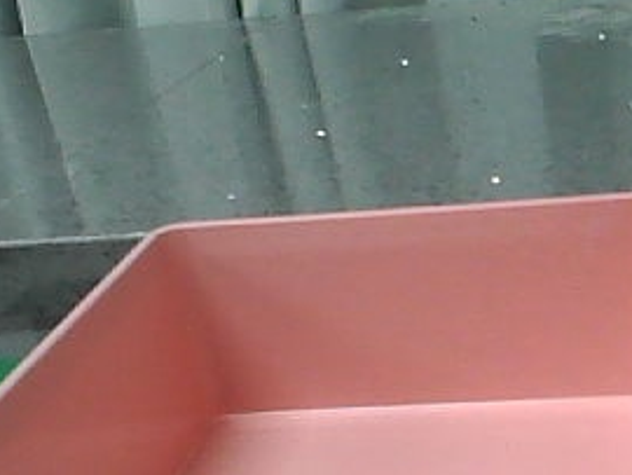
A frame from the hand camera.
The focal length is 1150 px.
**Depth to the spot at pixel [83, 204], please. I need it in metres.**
0.628

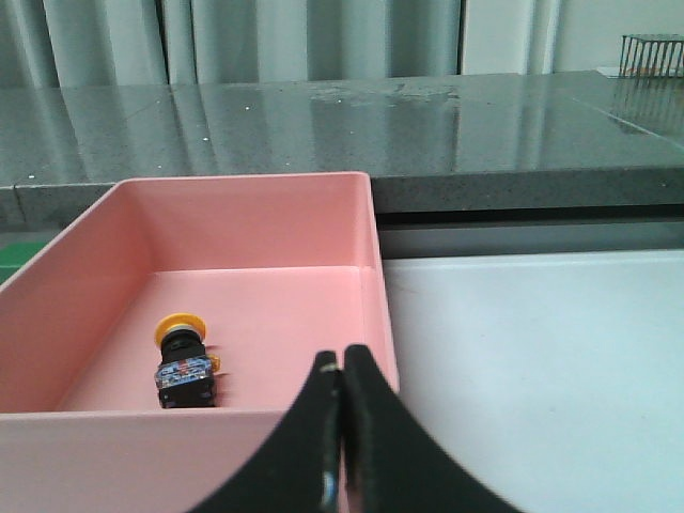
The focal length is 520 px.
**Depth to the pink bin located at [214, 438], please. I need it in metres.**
0.229

